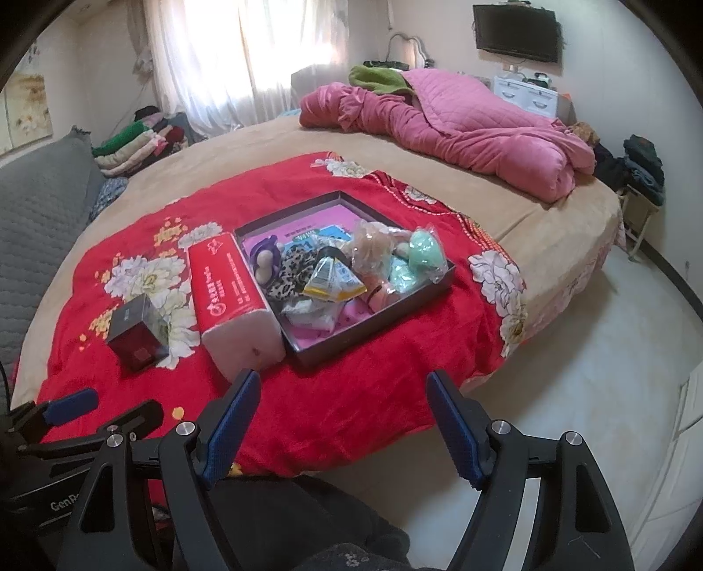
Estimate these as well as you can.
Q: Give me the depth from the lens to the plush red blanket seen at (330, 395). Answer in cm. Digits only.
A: 26.3
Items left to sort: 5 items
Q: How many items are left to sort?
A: There are 5 items left to sort.
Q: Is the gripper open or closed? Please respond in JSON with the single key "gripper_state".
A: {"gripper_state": "open"}
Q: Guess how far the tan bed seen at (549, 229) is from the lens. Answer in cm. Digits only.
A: 42.3
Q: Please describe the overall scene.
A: The photograph shows a bedroom with a large bed, partly covered by a red floral cloth on which a tray of assorted small items, a red and white package and a small dark box rest. Pink bedding and a pile of folded clothes lie farther back, near a bright curtained window and a wall-mounted television. Black gripper jaws with blue pads are visible in the foreground.
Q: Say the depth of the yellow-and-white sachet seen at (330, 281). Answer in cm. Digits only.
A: 28.5
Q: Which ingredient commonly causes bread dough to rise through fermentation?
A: Yeast
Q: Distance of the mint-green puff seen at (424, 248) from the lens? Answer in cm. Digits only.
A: 30.4
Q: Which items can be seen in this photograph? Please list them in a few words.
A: Bed, bedding, tray, packages, folded clothes, curtains, television, drawers
